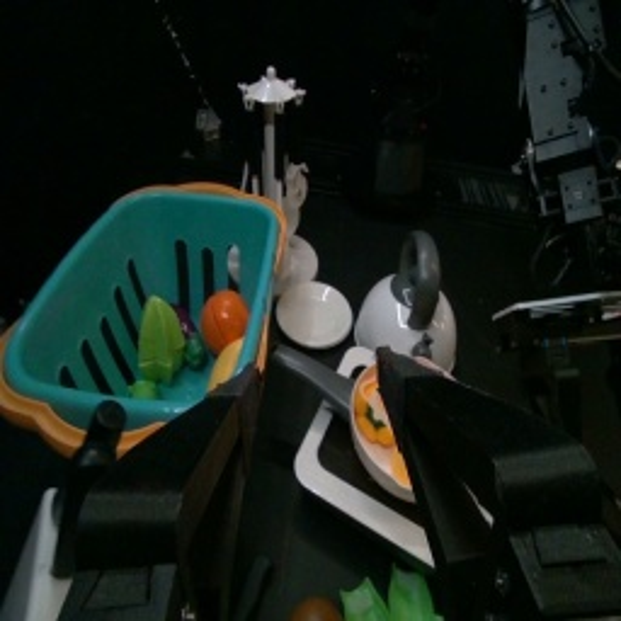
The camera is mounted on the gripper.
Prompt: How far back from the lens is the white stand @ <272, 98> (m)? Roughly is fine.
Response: 0.38m

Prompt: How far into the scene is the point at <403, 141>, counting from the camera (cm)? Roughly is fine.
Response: 55cm

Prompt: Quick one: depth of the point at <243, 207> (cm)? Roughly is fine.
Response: 35cm

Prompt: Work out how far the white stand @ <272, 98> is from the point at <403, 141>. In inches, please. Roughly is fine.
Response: 10in

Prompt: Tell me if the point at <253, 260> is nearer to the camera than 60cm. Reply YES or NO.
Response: YES

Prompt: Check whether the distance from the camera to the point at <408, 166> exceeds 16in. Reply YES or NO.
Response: YES

